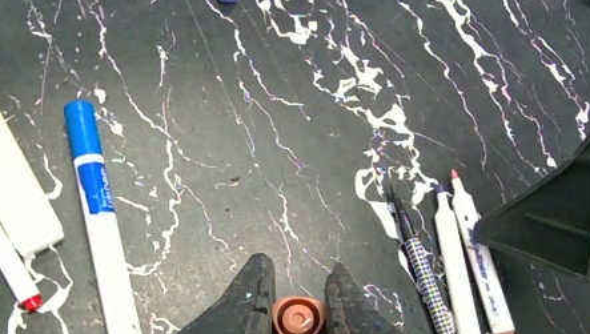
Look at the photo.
[INFO] the point at <193, 120> depth from viewpoint: 338 mm
[INFO] estimated depth of the point at <521, 157>: 399 mm
[INFO] depth at the point at <338, 148>: 359 mm
[INFO] lens-to-point at <232, 156> distance: 336 mm
[INFO] depth reading for the point at <165, 40>: 352 mm
[INFO] depth to the point at <501, 244>: 329 mm
[INFO] the point at <7, 56> depth (from camera): 320 mm
